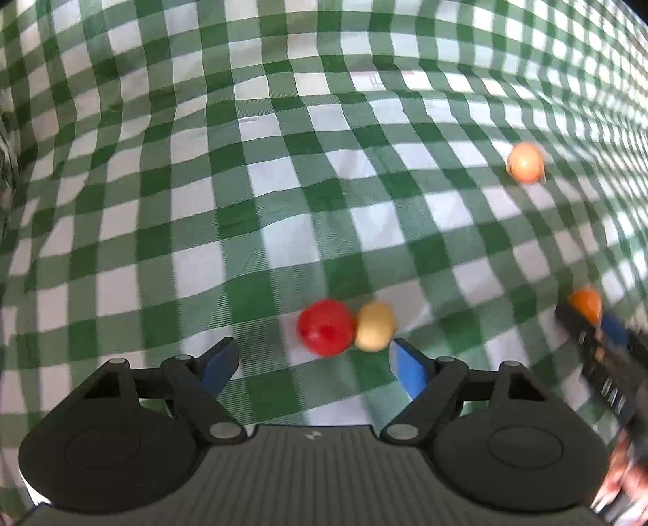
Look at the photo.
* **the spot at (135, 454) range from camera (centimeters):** 4.5
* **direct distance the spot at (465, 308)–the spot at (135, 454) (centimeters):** 18.4
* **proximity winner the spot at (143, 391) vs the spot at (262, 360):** spot at (143, 391)
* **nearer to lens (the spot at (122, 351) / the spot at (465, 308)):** spot at (122, 351)
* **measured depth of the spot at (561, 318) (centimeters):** 16.5
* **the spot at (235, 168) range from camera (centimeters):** 20.2
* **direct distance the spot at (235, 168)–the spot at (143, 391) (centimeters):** 16.5
